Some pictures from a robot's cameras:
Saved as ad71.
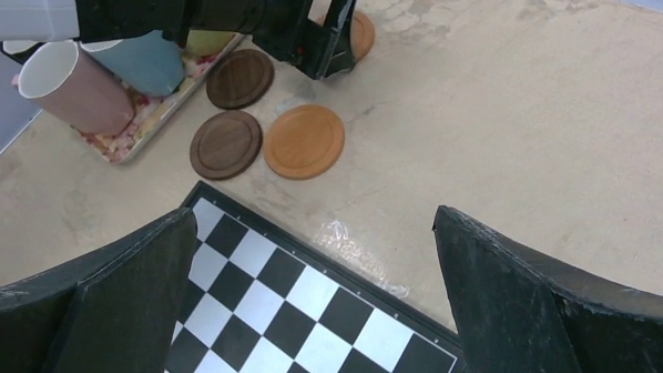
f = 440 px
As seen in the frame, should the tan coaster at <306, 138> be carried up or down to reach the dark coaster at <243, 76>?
up
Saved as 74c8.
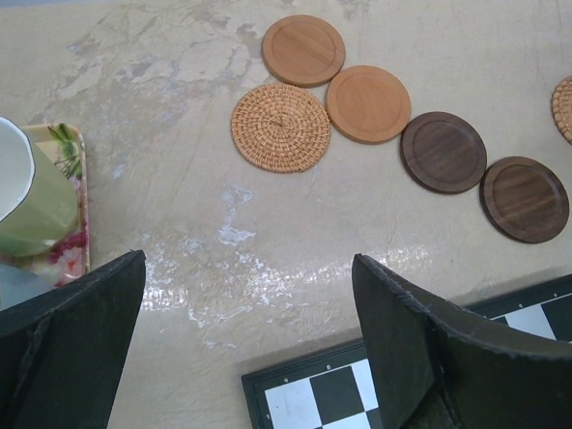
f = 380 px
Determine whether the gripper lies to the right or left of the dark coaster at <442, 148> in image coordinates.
left
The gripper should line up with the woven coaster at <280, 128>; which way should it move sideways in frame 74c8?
right
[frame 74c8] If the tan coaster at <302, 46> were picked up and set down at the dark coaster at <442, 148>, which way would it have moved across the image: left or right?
right
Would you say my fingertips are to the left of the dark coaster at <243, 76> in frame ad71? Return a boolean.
false
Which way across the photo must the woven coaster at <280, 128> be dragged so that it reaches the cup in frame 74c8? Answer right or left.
left
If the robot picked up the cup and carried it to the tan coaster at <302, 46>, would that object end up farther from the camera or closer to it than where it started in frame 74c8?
farther
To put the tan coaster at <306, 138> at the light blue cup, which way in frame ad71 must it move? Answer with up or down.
up
